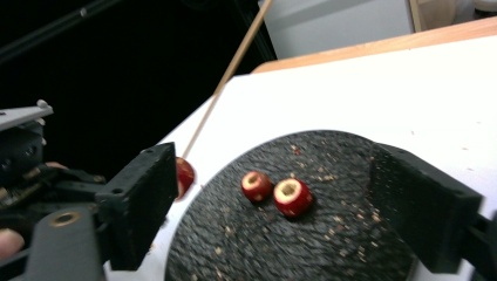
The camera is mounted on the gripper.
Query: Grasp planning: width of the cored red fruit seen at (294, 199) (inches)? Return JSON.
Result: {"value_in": 1.3}
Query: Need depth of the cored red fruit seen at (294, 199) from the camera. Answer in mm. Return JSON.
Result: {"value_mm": 202}
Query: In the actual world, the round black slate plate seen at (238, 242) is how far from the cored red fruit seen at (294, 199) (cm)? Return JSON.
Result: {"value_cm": 6.4}
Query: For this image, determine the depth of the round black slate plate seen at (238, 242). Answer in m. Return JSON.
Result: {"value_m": 0.219}
